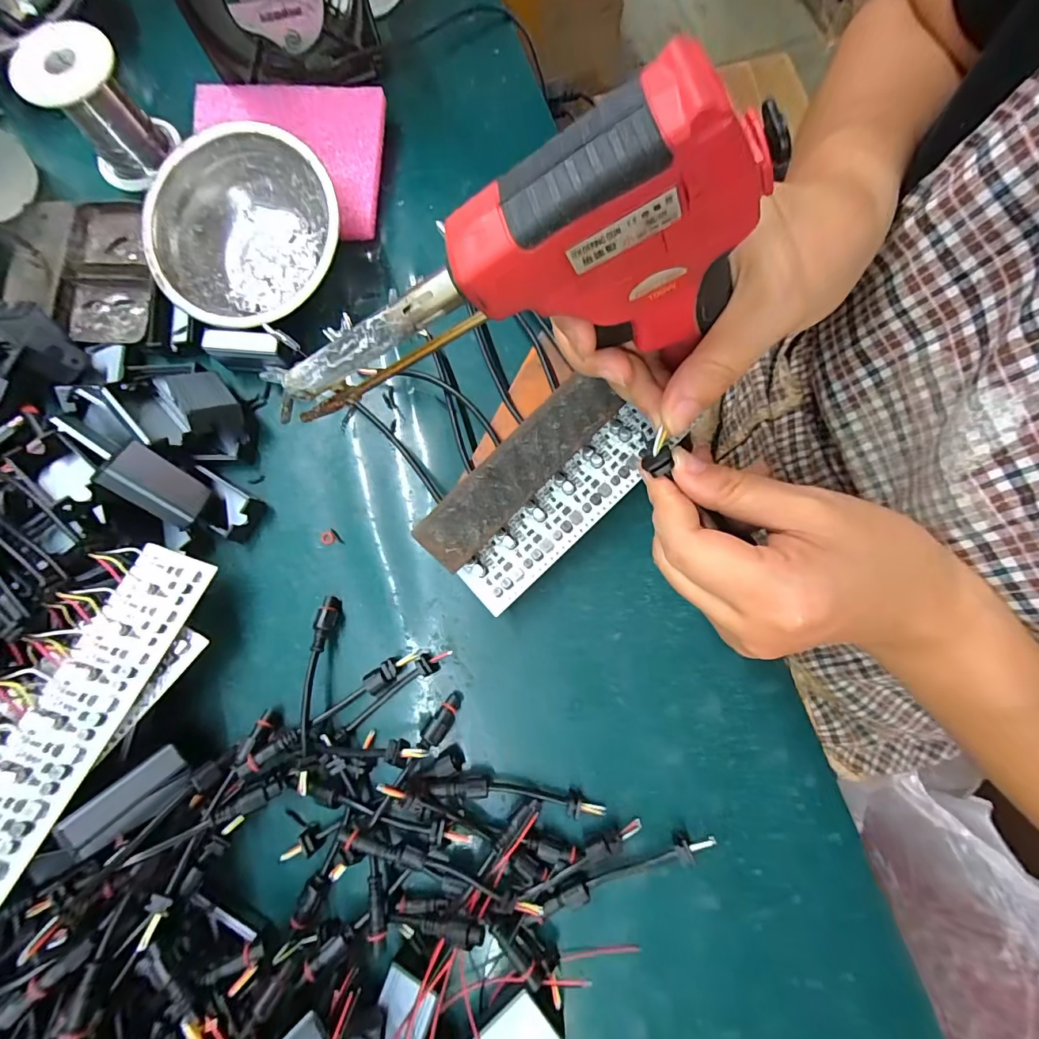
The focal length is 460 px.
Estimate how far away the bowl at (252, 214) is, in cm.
30.8
